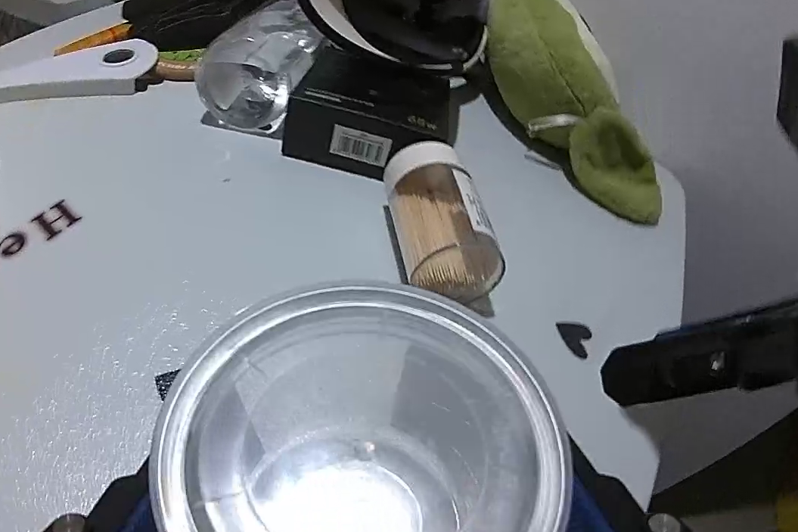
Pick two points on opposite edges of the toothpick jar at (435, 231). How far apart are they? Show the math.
True span ≈ 4.8 cm
Edge pixels: (396, 246), (485, 213)
Span in pixels = √((485 − 396)² + (246 − 213)²) = 95 px
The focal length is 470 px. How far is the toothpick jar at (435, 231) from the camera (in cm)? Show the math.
Distance from the camera = focal length × true span / span in pixels = 470 × 4.8 / 95 = 23.7 cm
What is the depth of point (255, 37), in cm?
29.9
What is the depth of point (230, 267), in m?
0.229
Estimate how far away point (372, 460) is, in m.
0.092
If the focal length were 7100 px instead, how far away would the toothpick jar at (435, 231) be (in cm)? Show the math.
Distance from the camera = focal length × true span / span in pixels = 7100 × 4.8 / 95 = 358.7 cm
